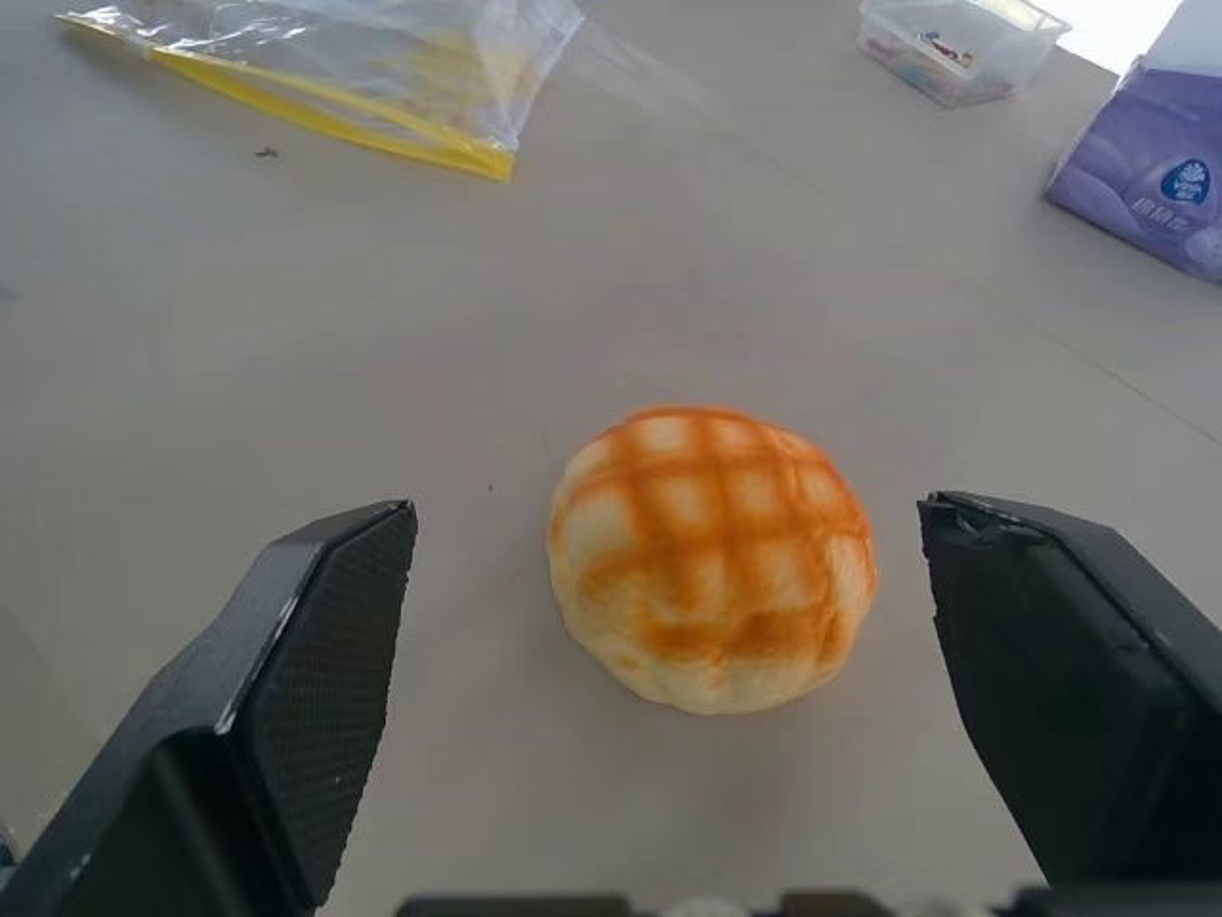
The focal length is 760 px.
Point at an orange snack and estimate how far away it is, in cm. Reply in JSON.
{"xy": [713, 558], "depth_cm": 17.1}
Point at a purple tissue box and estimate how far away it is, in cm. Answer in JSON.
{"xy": [1158, 178], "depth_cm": 38.4}
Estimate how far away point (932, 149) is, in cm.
44.6
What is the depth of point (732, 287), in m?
0.315
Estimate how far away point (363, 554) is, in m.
0.083
